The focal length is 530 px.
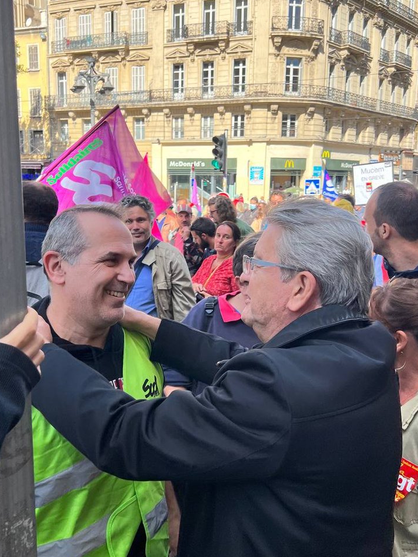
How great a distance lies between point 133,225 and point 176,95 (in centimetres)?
2964

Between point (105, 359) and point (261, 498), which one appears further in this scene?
point (105, 359)

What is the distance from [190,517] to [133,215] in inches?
120

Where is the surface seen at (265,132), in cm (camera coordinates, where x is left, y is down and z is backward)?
(-322, -835, -2996)

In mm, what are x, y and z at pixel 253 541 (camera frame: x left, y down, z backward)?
(-100, 593, -1221)

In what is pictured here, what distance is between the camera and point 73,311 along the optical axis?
69.3 inches

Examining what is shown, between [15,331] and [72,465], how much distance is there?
79 centimetres

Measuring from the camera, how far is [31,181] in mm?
3385

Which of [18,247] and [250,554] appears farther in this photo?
[250,554]

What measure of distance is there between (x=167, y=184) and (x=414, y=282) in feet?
101

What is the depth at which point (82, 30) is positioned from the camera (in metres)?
33.5

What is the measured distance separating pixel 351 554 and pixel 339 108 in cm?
3334

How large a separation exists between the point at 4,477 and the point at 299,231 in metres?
0.97

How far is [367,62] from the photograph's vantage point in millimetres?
34692

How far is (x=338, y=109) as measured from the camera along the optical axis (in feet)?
105

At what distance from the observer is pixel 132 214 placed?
414cm

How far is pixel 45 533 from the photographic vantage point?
4.83ft

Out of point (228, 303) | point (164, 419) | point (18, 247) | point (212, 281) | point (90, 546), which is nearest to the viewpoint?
point (18, 247)

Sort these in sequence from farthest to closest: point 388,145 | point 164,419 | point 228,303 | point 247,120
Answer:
point 388,145 → point 247,120 → point 228,303 → point 164,419

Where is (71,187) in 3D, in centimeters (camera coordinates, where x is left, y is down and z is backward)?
(110, -73, -413)

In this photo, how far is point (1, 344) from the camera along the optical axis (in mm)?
806

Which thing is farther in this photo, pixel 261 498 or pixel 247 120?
pixel 247 120

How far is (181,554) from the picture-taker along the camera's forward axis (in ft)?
4.58
